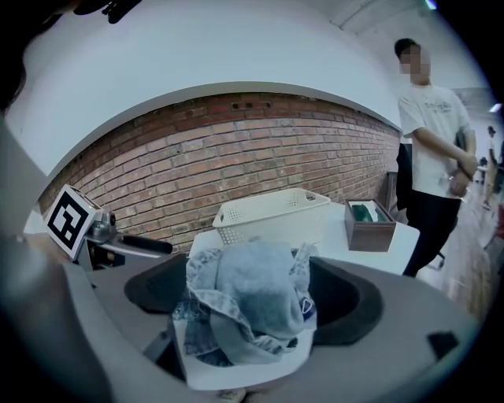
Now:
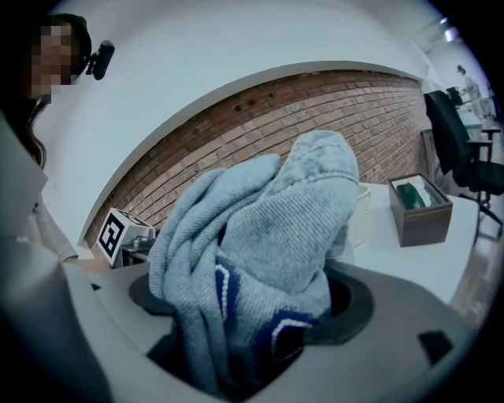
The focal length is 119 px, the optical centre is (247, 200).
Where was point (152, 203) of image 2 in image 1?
[122, 174]
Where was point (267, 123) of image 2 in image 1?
[257, 128]
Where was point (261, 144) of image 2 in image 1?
[246, 145]
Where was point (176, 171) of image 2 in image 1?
[157, 146]
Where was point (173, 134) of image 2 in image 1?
[166, 109]
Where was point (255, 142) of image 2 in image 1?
[242, 142]
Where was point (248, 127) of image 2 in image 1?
[239, 126]
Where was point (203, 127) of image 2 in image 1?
[197, 112]
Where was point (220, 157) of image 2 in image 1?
[206, 145]
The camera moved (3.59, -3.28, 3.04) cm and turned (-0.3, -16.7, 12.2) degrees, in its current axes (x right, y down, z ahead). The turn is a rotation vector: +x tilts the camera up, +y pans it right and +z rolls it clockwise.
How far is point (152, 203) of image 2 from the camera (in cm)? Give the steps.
Same point in image 1: (122, 174)
Lens distortion: too large to triangulate
Depth ≈ 59.8 cm
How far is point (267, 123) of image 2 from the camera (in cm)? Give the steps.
Same point in image 1: (257, 128)
Lens distortion: too large to triangulate
Depth ≈ 51.6 cm
